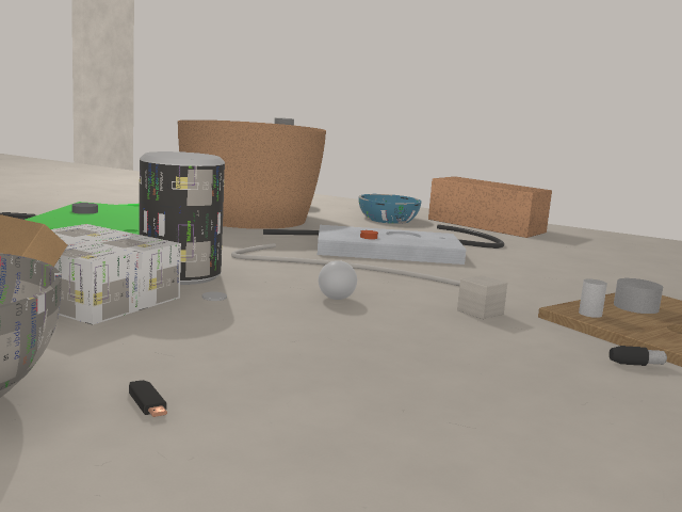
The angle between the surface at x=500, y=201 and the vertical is 0°.
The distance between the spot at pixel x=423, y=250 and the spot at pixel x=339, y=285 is 0.207 metres.
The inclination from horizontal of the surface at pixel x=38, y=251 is 90°.
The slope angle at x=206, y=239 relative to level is 90°.
